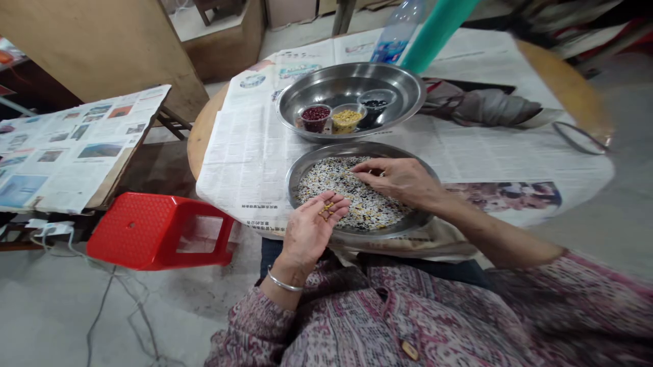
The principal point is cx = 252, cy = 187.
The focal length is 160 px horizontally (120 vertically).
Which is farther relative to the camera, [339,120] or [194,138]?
[194,138]

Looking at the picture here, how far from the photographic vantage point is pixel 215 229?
3.150 feet

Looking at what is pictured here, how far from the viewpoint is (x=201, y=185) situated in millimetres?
439

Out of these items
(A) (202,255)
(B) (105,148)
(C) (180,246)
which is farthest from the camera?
(C) (180,246)

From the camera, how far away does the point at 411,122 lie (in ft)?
1.177

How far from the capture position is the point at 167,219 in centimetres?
51.8

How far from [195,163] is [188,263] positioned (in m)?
0.475

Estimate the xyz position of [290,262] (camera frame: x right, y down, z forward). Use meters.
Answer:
(0.052, 0.135, 0.221)

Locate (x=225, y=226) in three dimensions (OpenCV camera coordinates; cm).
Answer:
(-12.6, 24.7, 78.0)

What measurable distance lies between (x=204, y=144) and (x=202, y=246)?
2.529 feet

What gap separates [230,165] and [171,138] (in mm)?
1308

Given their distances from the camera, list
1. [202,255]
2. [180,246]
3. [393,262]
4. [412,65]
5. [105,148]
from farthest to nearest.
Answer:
[180,246] > [105,148] > [202,255] > [412,65] > [393,262]

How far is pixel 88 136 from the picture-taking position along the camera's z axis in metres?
0.864

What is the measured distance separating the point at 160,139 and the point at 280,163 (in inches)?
60.87

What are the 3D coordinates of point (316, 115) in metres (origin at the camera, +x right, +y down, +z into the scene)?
(0.137, -0.202, 0.345)

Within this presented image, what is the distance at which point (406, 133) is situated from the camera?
35.1 centimetres

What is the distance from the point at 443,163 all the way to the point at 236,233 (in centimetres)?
84.7

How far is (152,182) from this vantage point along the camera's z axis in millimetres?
1257

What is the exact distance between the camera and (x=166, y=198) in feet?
1.838

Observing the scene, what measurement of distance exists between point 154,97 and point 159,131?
0.803 m

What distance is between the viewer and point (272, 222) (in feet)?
1.122

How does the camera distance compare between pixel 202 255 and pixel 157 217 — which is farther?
pixel 202 255

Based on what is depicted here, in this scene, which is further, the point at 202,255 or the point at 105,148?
the point at 105,148
